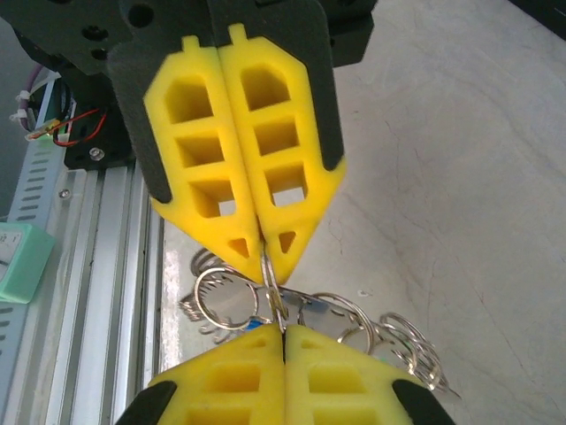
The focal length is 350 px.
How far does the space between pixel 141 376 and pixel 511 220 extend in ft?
1.084

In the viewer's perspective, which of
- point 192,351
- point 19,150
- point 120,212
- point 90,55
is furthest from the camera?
point 19,150

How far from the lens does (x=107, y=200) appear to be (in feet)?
1.088

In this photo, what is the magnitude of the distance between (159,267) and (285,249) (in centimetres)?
23.5

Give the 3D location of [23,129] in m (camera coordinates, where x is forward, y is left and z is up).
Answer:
(0.380, 0.282, 0.093)

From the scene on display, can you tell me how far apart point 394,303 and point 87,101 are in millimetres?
357

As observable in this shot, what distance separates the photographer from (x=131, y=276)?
0.295 metres

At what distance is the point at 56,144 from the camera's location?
0.365 meters

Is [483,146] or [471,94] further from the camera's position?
[471,94]

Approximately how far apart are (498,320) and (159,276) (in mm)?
273

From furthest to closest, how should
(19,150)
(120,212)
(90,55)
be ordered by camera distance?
1. (19,150)
2. (120,212)
3. (90,55)

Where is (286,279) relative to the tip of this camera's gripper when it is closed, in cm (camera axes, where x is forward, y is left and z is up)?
(0.5, -0.1, 1.7)

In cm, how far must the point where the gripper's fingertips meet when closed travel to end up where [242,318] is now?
18.7

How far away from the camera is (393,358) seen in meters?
0.249

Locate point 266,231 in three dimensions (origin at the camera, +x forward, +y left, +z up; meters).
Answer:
(0.091, 0.003, -0.005)

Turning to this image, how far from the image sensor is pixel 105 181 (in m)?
0.342

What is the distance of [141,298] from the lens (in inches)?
11.34

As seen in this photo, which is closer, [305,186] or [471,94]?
[305,186]

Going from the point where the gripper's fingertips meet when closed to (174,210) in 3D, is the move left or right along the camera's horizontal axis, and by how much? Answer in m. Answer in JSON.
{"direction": "left", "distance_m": 0.028}

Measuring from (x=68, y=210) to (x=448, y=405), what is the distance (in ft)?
1.169

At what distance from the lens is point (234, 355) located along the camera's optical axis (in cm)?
7.4

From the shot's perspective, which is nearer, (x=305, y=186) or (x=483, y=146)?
(x=305, y=186)

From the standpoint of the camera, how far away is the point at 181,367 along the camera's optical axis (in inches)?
2.71

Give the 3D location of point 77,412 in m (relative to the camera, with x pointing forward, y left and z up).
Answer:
(0.248, 0.145, -0.143)

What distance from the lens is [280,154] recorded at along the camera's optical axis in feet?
0.284

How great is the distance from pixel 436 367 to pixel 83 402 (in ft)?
0.843

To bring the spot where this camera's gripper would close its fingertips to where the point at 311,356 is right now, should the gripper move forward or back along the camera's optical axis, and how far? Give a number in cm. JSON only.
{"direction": "back", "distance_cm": 2.0}
